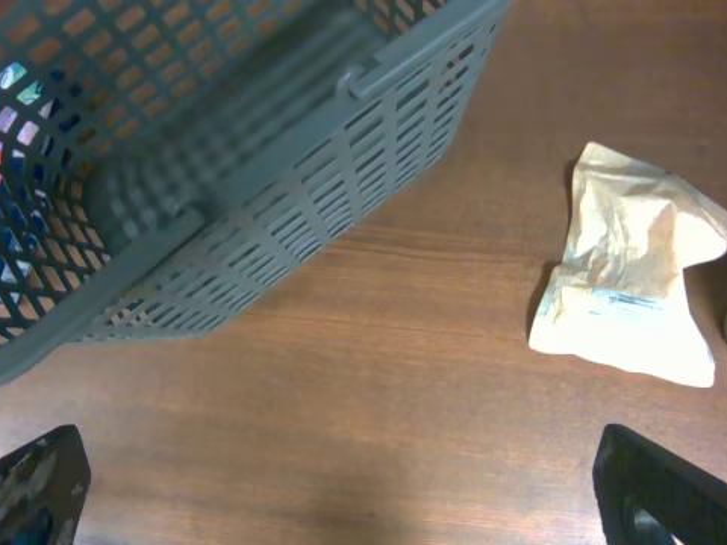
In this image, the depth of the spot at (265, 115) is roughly 524mm.
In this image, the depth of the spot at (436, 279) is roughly 488mm.
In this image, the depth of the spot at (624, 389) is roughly 449mm.
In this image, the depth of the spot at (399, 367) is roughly 473mm.
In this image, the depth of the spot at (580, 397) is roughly 451mm.
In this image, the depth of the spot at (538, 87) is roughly 524mm.
